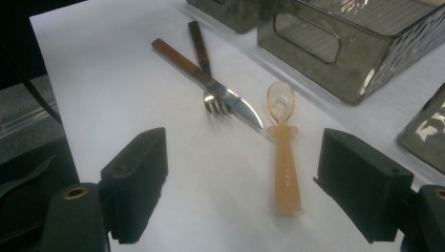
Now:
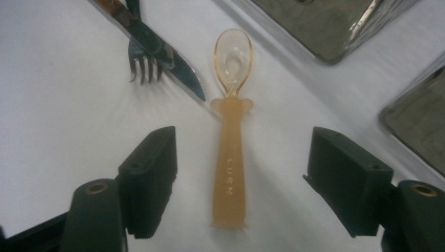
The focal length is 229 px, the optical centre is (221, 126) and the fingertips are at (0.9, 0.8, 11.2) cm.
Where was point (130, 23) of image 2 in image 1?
[205, 79]
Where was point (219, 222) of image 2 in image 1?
[282, 205]
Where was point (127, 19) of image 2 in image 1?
[203, 76]
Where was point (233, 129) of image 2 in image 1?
[286, 145]
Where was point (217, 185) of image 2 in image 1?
[278, 181]
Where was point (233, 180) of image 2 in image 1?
[289, 176]
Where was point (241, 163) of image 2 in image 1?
[294, 167]
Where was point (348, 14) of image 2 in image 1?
[362, 70]
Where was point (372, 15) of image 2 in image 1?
[377, 70]
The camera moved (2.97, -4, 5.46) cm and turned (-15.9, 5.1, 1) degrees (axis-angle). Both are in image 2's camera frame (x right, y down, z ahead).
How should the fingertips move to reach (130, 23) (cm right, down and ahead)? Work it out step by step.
In image 1: (205, 79)
Lens distortion: small
Without the rotation = (205, 79) rotated by (15.9, -5.1, -1) degrees = (180, 6)
Parallax in x = 180 - 130 = 50 px
Pixels from centre = 180 - 221 = -41 px
Depth = (focal length * move right - pixels from centre * move ahead) / parallax = (229 * 2.97 - (-41) * 5.46) / 50 = (680.13 - (-223.86)) / 50 = 903.99 / 50 = 18.1 cm
Right of the camera ≈ -7.3 cm
Down from the camera ≈ -8.3 cm
Offset = (right, down, depth) - fingertips = (-7.3, -8.3, 18.1) - (0.9, 0.8, 11.2) = (-8.2, -9.1, 6.9) cm
Would closing now pinch that exact spot? no
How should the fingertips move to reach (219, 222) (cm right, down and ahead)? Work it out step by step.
In image 1: (282, 205)
Lens distortion: small
Without the rotation = (282, 205) rotated by (15.9, -5.1, -1) degrees = (259, 137)
Parallax in y = 137 - 222 = -85 px
Pixels from centre = 137 - 126 = 11 px
Depth = (focal length * move down - pixels from centre * move ahead) / parallax = (229 * (-4) - 11 * 5.46) / (-85) = (-916 - 60.06) / (-85) = -976.06 / (-85) = 11.5 cm
Right of the camera = (x - centre x) * depth / focal length = (219 - 221) * 11.5 / 229 = -0.1 cm
Down from the camera = (y - centre y) * depth / focal length = (222 - 126) * 11.5 / 229 = 4.8 cm
Offset = (right, down, depth) - fingertips = (-0.1, 4.8, 11.5) - (0.9, 0.8, 11.2) = (-1.0, 4.0, 0.3) cm
Would closing now pinch that exact spot? no
